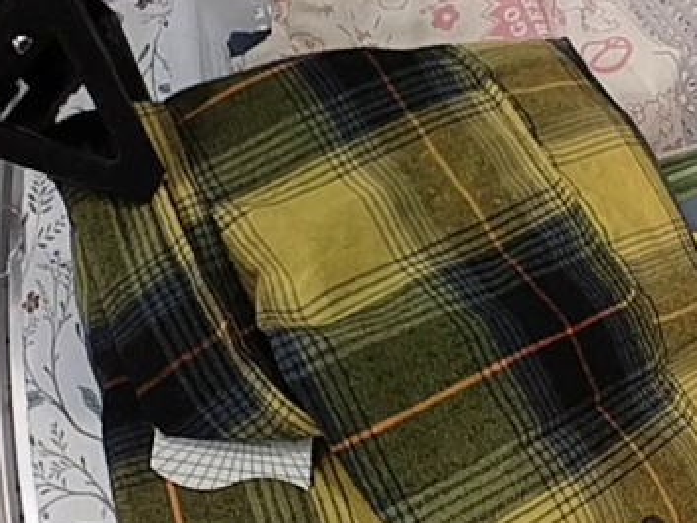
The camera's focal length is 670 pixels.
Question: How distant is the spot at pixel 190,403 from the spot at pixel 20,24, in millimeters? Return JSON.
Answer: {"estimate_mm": 123}

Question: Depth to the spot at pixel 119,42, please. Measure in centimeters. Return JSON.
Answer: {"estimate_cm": 24.7}

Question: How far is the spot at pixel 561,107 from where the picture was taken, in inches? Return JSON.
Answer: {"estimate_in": 9.7}

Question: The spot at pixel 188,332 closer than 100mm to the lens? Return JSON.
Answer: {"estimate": false}

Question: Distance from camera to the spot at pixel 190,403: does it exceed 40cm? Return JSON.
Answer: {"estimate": false}

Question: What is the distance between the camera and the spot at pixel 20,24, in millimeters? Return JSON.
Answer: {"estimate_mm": 179}

